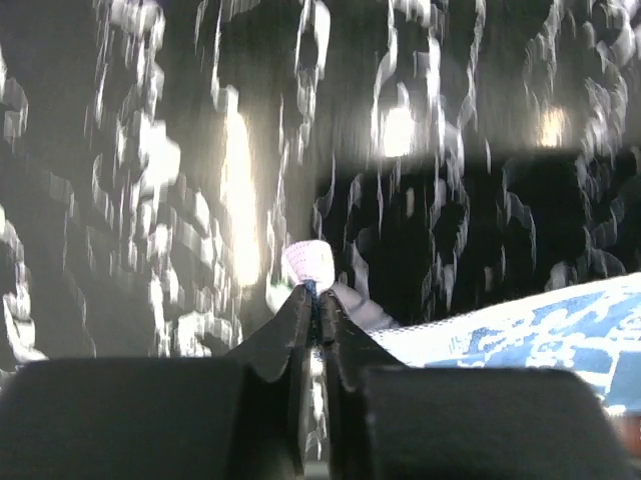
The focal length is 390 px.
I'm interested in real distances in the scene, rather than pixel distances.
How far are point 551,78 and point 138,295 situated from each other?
0.329 m

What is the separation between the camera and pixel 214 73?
24.2cm

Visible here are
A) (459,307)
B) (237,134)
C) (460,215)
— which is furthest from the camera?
(459,307)

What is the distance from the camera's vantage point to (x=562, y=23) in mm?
232

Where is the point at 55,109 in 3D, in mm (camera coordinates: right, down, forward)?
(-172, -87, 249)

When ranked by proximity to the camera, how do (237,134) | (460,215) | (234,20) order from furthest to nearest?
(460,215)
(237,134)
(234,20)

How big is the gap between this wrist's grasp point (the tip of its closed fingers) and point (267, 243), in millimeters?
145

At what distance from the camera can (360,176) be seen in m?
0.269

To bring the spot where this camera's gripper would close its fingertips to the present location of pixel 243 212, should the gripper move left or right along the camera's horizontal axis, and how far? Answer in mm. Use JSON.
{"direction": "left", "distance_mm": 54}

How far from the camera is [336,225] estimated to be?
28.3 centimetres

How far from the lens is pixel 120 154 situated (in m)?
0.261

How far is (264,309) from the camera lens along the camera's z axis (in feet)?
1.022

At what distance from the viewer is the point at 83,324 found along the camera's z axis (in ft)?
1.037

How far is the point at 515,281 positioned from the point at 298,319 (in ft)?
0.823

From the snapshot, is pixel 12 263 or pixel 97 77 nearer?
pixel 97 77

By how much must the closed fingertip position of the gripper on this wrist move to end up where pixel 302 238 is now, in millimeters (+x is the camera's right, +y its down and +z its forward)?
(-12, -23, 138)

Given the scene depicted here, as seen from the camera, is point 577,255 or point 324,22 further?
point 577,255

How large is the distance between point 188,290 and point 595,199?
30.9cm

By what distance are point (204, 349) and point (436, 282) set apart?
0.198 meters

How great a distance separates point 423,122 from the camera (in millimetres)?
255

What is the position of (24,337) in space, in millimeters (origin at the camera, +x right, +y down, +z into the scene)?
(-247, 78, 320)

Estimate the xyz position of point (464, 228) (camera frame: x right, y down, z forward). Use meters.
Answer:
(0.104, -0.011, 0.285)

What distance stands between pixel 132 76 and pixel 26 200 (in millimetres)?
121

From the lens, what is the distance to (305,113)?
0.826 feet

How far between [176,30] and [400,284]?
0.229m

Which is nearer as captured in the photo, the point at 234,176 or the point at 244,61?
the point at 244,61

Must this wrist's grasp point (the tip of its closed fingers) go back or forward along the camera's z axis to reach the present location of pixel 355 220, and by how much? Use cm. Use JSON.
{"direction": "forward", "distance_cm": 13.3}
